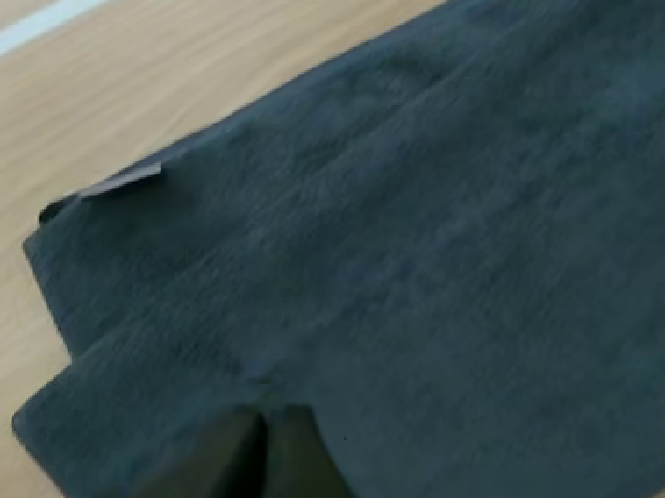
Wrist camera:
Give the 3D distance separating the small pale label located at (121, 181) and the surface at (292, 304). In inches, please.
3.9 in
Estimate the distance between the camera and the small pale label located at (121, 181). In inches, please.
12.5 in
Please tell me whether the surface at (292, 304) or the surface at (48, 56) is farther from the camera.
the surface at (48, 56)
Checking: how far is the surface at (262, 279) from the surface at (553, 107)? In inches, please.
6.2 in
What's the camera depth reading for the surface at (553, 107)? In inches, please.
12.4 in
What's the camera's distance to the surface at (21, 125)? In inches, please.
13.5 in
